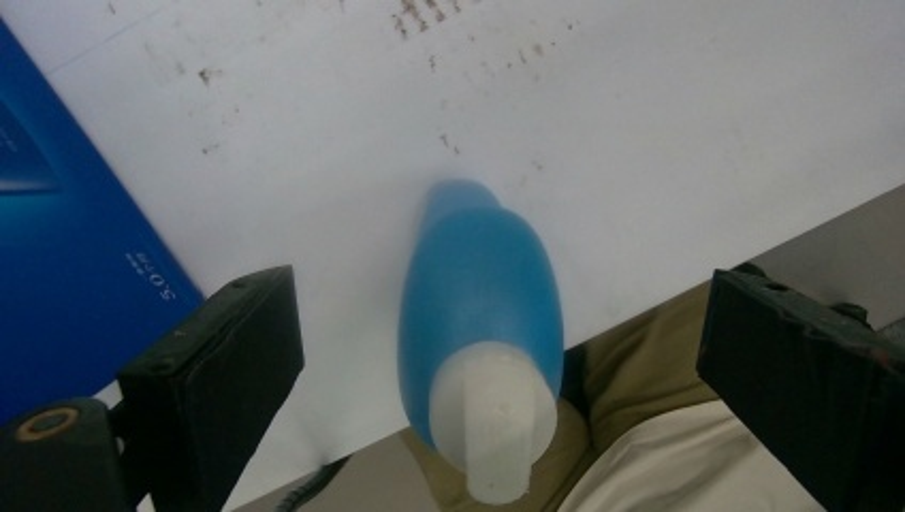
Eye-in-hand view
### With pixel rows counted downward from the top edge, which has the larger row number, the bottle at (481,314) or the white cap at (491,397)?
The white cap.

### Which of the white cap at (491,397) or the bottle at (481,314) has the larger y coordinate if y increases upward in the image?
The bottle.

